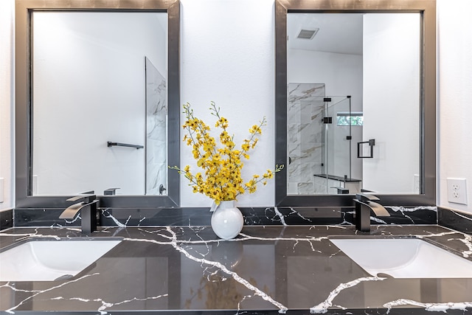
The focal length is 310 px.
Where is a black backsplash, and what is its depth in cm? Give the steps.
Pixel: (206, 215)
Edge pixels: (15, 218), (436, 215)
Size in the image = √((436 − 15)² + (218 − 215)²) = 421 px
Physical size ≈ 188.4 cm
Depth = focal length × physical size / size in the image = 310 × 188.4 / 421 = 138.7 cm
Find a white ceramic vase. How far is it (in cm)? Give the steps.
Pixel: (227, 220)
Edge pixels: (226, 201), (227, 239)
Size in the image = √((227 − 226)² + (239 − 201)²) = 38 px
Physical size ≈ 14.6 cm
Depth = focal length × physical size / size in the image = 310 × 14.6 / 38 = 119.1 cm
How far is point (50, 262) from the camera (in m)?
1.194
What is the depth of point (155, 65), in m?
1.398
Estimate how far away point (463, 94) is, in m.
1.254
